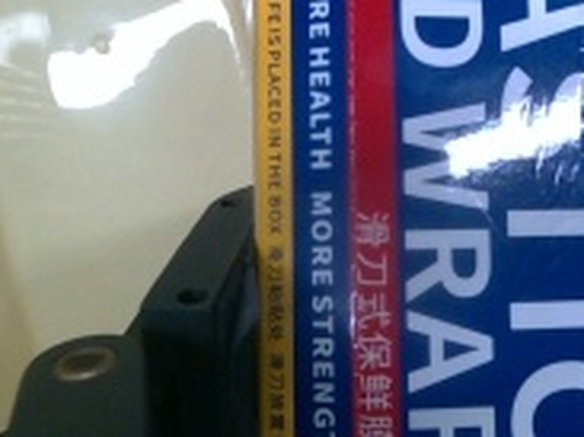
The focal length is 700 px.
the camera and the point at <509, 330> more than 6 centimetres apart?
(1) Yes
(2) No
1
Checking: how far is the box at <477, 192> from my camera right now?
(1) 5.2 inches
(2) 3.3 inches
2
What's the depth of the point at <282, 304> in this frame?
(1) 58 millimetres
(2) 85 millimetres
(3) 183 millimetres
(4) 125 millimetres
2
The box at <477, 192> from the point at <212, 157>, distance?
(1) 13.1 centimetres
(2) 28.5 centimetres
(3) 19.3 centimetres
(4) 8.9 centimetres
2
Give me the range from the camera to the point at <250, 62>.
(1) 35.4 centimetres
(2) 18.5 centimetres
1
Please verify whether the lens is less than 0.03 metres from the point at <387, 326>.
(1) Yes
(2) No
2
